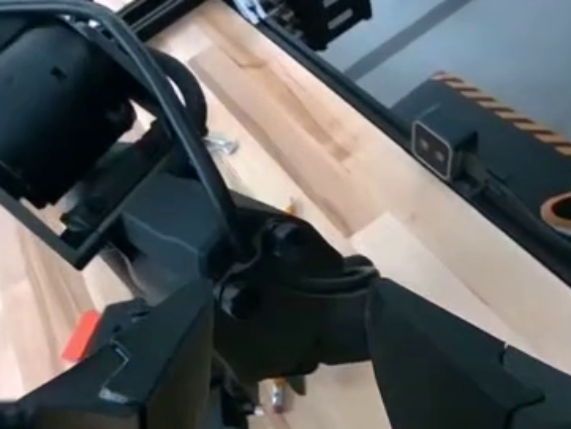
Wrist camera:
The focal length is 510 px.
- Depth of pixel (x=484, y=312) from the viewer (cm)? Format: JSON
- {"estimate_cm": 37.7}
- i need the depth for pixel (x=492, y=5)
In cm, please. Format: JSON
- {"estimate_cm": 169.8}
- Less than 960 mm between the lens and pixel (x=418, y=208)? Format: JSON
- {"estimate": true}
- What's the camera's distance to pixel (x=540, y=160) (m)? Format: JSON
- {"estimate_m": 1.332}
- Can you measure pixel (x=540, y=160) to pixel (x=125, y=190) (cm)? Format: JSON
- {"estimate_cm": 134.3}
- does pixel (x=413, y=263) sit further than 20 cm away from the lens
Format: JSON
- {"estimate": true}
